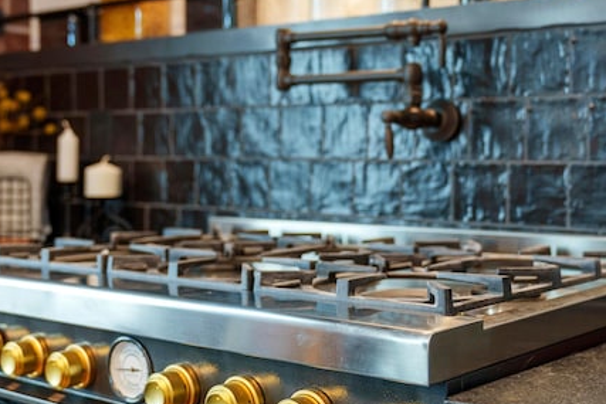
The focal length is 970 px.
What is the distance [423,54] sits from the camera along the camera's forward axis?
192 cm

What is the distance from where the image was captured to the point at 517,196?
1.80m

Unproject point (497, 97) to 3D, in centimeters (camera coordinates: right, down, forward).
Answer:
(36, -20, 182)

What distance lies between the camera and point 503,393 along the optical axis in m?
1.03

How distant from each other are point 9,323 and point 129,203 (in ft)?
3.17

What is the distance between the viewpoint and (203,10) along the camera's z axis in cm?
231

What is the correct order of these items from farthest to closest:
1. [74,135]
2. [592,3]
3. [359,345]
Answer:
[74,135] → [592,3] → [359,345]

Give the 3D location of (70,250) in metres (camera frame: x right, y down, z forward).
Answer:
(-0.40, 0.08, 1.67)

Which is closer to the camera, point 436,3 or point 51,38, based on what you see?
point 436,3

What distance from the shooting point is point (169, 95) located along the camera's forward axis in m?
2.38

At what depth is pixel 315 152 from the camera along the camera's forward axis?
2095mm

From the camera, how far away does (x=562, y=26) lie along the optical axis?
1.72 m

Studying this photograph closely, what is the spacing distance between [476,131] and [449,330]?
2.92ft

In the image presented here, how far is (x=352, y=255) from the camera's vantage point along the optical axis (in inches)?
59.7

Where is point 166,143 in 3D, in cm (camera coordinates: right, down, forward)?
(-34, -14, 239)

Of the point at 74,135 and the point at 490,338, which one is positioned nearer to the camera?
the point at 490,338

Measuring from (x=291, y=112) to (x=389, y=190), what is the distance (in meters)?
0.31

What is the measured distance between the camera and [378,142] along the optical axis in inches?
78.3

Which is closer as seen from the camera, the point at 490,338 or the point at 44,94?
the point at 490,338

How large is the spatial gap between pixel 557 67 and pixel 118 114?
1.20 m

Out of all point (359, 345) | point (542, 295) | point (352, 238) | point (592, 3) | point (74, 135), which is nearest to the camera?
point (359, 345)

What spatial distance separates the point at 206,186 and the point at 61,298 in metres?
0.93

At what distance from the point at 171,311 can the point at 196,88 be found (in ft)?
3.74
